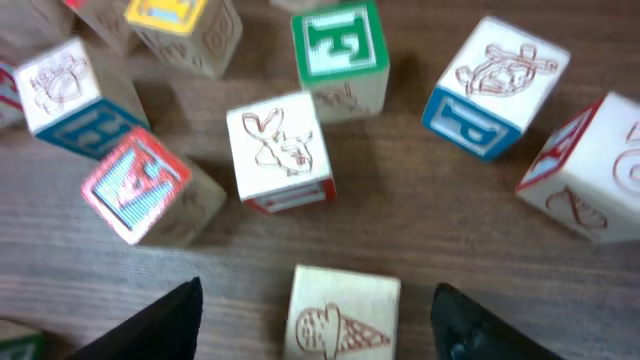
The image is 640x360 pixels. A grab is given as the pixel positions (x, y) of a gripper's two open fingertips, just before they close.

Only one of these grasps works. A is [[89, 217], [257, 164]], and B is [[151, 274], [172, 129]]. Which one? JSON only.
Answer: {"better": "B", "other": "blocked"}

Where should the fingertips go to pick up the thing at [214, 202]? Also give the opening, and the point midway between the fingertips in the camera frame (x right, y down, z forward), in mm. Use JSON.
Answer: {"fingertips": [[165, 126], [179, 279]], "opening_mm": 62, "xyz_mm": [-57, 7, 127]}

